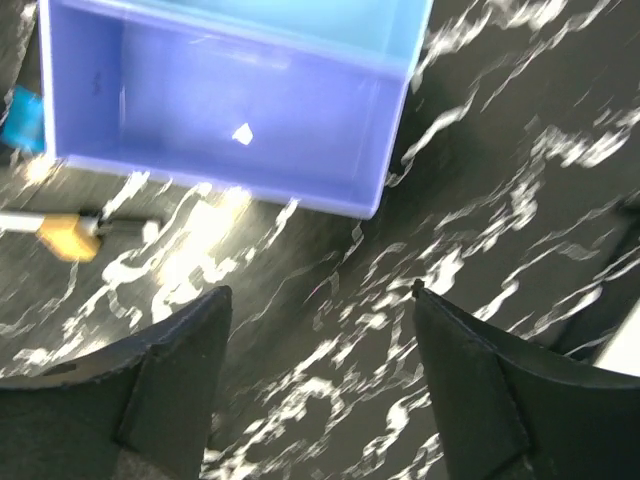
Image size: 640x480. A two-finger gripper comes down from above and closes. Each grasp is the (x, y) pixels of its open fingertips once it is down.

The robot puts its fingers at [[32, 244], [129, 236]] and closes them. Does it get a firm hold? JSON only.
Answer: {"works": true}

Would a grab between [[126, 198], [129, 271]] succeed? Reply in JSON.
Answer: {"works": false, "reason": "misses"}

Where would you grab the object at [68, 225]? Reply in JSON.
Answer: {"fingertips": [[50, 198], [104, 267]]}

